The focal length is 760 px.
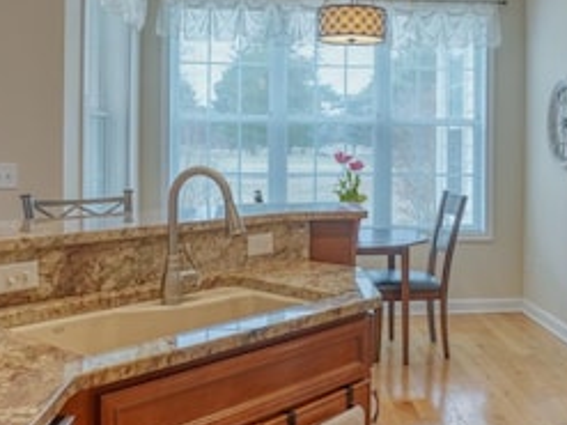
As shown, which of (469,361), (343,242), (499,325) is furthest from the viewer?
(499,325)

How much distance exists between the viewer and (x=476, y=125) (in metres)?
5.85

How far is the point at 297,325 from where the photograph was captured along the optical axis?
1.87 metres

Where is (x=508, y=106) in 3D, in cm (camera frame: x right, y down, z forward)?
(178, -84, 577)

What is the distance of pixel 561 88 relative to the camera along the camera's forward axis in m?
4.97

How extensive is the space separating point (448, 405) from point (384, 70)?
2832 mm

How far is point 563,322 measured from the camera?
16.4 ft

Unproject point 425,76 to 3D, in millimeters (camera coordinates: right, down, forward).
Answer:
(1125, -1069, 5813)

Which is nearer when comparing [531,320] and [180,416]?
[180,416]

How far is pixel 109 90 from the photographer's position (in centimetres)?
490

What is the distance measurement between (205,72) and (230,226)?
396 centimetres

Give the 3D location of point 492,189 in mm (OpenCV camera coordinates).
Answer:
(1656, -182, 5832)

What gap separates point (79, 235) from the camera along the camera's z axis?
2.19 meters

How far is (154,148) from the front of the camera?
19.0ft

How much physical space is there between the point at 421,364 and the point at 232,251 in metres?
2.45

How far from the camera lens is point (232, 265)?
2.50 meters

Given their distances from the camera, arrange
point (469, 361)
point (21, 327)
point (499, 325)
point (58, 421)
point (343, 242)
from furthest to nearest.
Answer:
1. point (499, 325)
2. point (469, 361)
3. point (343, 242)
4. point (21, 327)
5. point (58, 421)

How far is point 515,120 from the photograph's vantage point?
19.0ft

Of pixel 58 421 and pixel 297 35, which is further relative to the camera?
pixel 297 35

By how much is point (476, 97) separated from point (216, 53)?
2.04 metres

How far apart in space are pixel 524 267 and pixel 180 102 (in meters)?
2.93

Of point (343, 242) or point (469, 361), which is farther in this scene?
point (469, 361)

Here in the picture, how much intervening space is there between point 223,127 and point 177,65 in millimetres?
565
